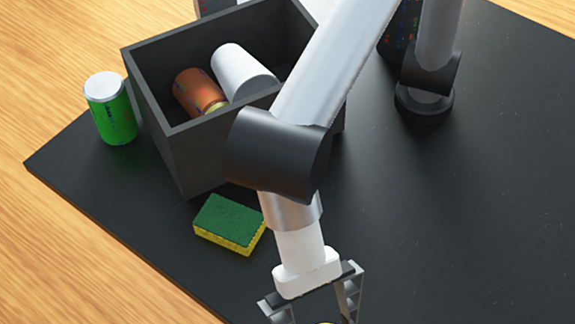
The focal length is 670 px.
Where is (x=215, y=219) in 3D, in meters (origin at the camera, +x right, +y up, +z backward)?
(-0.110, -0.088, -1.027)

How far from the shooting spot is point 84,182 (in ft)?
3.66

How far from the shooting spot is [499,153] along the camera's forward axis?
3.696 feet

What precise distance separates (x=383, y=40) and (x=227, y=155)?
0.68 metres

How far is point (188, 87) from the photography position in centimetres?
110.0

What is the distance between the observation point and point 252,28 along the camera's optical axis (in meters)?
1.15

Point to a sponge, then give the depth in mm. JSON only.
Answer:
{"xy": [229, 224], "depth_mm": 1022}

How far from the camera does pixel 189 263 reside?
3.359 ft

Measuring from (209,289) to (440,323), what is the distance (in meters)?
0.34

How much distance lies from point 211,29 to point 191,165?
23.7cm

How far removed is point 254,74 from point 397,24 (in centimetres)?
31.3

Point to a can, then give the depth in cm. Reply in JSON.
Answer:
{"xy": [111, 108], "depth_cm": 107.7}

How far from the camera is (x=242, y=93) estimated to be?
1.10m

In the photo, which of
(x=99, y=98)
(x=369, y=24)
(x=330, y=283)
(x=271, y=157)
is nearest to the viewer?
(x=271, y=157)

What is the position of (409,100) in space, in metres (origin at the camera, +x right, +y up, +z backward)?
(0.210, 0.106, -1.153)

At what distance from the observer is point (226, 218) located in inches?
40.46

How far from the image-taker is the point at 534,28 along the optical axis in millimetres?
1296

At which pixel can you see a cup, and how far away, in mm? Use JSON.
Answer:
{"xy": [238, 72], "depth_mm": 1025}

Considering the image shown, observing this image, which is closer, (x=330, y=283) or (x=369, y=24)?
(x=369, y=24)
